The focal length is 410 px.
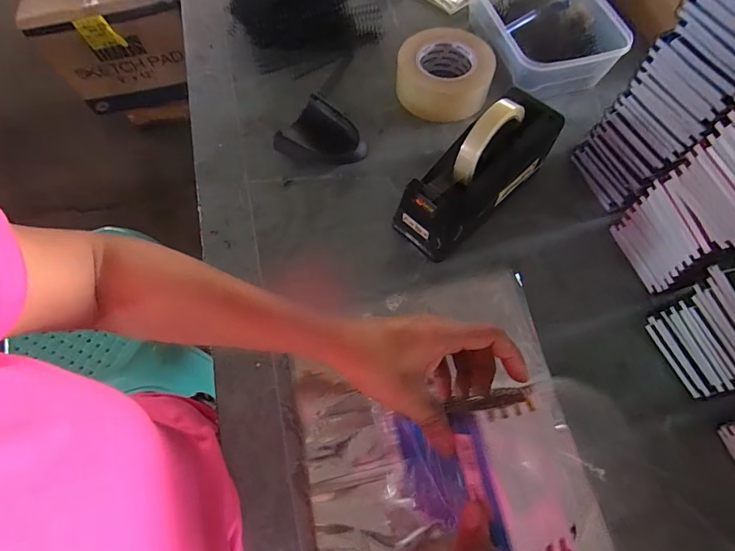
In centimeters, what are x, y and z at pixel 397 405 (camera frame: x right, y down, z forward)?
(2.0, 8.5, 26.8)

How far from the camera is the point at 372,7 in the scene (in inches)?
26.92

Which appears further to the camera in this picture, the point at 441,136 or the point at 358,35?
the point at 358,35

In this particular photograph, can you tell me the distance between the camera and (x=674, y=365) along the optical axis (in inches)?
16.83

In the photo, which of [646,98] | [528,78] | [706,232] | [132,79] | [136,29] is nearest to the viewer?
[706,232]

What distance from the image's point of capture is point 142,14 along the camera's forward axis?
129.5 centimetres

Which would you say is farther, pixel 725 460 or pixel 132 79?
pixel 132 79

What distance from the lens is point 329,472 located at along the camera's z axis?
0.39 metres

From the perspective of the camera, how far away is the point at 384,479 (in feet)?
1.27

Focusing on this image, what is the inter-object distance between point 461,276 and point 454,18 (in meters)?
0.50

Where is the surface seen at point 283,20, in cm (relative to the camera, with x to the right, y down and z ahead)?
(-13.2, -39.8, 63.8)

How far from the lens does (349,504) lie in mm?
382

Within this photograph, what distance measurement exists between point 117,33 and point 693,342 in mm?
1722

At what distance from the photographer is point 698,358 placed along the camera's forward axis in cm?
40.9

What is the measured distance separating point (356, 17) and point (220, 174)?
350mm

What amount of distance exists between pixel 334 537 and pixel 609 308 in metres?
0.37

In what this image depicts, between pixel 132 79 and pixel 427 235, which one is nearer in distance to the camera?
pixel 427 235

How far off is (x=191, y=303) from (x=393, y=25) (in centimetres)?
59.9

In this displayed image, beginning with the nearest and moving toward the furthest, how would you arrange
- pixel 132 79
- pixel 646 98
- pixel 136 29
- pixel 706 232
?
pixel 706 232
pixel 646 98
pixel 136 29
pixel 132 79

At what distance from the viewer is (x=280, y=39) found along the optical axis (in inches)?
25.42

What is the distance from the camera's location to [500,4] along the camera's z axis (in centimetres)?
67.3

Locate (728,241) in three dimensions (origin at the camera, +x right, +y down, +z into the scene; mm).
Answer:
(324, -30, 368)

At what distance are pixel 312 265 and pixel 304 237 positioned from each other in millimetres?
41
